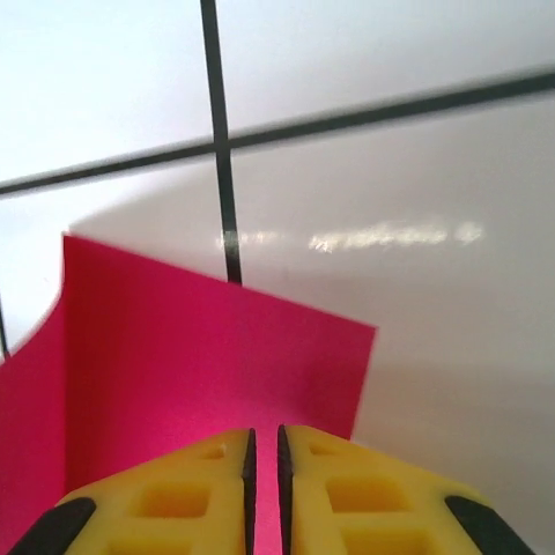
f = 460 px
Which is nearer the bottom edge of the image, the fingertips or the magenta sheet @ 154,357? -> The fingertips are nearer the bottom of the image than the magenta sheet @ 154,357.
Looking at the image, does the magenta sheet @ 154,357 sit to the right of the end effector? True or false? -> False
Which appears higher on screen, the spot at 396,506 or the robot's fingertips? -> The robot's fingertips are higher in the 2D image.
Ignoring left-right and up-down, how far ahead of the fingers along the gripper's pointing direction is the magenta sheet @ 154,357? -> About 33 millimetres along the axis.
